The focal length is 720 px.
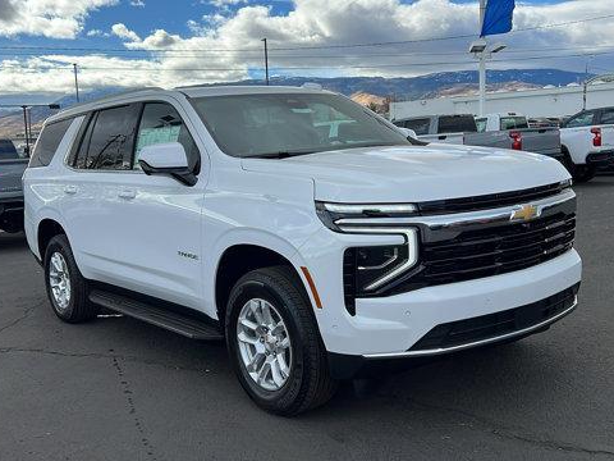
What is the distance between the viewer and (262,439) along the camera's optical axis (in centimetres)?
378

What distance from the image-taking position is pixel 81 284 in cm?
607

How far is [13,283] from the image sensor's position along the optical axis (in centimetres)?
842

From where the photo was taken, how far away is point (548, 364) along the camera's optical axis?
4.75m

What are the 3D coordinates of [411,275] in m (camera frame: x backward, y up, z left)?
(-3.47, -0.22, -0.50)

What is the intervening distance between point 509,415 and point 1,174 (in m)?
9.29

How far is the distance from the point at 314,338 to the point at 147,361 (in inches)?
75.5

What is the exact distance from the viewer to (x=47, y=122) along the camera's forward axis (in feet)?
22.8

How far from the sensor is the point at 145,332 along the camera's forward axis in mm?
5983

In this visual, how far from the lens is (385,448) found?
365 cm

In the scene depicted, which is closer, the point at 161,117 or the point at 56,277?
the point at 161,117

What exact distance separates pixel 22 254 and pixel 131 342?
6.27 metres

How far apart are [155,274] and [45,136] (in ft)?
9.23

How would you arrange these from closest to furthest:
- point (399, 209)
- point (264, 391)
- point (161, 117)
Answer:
point (399, 209), point (264, 391), point (161, 117)

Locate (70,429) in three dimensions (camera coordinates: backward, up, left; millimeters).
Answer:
(-3989, -1122, 1330)

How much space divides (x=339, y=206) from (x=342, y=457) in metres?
1.23

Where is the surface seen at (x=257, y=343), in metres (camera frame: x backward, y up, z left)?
(-4.13, -0.65, 0.28)

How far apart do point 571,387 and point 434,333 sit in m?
1.36

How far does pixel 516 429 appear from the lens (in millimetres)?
3812

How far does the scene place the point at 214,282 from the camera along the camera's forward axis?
4308 millimetres

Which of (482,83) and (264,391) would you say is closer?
(264,391)

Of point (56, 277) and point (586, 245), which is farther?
point (586, 245)

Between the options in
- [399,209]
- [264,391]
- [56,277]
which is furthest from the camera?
[56,277]
